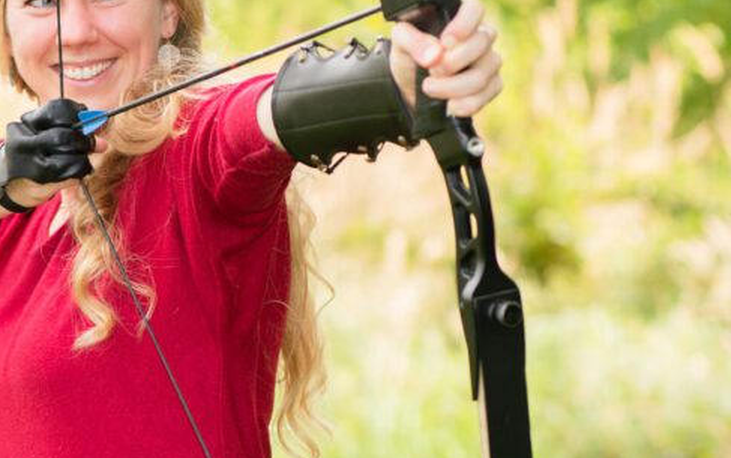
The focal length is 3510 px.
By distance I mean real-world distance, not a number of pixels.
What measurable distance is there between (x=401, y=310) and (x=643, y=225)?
10.0ft

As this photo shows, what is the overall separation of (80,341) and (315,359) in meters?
0.50

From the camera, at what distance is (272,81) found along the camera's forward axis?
343 cm

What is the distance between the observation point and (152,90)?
3906 millimetres

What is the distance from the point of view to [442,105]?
3.07 m

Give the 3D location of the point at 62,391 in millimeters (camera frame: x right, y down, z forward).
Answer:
(-312, 167, 3604)

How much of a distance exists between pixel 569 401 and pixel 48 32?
9018 mm

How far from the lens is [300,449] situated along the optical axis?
496 cm

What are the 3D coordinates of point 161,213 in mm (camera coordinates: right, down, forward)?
(-212, -16, 3639)

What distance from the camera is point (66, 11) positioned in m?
3.89

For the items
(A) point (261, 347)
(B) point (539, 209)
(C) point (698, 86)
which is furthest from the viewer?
(C) point (698, 86)

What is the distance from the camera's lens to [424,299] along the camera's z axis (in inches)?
624

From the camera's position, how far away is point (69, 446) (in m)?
3.63

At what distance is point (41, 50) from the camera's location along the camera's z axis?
3.94 meters

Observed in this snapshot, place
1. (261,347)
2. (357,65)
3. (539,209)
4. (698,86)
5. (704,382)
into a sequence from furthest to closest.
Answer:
(698,86) → (539,209) → (704,382) → (261,347) → (357,65)

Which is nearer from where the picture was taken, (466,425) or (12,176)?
(12,176)

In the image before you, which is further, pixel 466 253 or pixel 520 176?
pixel 520 176

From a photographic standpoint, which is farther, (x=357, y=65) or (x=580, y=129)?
(x=580, y=129)

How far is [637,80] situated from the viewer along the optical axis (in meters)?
19.2

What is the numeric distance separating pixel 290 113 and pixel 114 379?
48cm

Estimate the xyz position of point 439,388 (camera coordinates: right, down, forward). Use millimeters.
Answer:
(293, 633, 13949)

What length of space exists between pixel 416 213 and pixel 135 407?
44.6ft

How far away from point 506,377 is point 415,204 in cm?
1388
